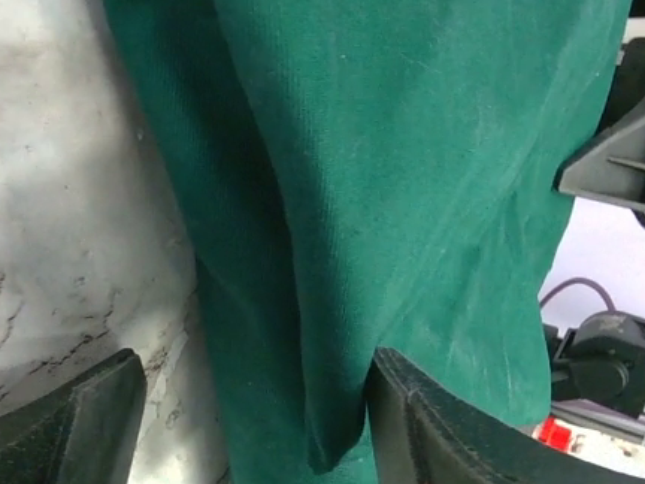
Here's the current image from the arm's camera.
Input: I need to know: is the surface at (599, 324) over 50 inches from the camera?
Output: no
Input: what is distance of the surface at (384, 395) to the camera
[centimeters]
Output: It's about 12.1 centimeters away.
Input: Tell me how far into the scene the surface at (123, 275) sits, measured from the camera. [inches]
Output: About 5.8 inches.
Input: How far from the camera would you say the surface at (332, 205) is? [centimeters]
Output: Around 12.2 centimeters.
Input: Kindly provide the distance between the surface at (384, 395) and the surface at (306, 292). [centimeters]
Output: Around 2.7 centimeters, point to point.
